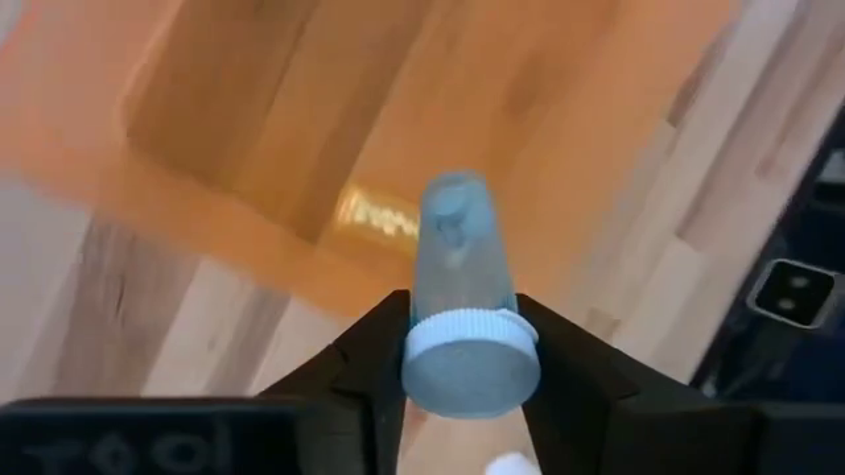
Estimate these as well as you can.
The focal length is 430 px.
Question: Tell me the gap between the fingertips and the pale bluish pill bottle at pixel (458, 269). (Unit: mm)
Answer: Close to 23 millimeters.

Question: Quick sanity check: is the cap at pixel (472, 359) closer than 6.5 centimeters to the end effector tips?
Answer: yes

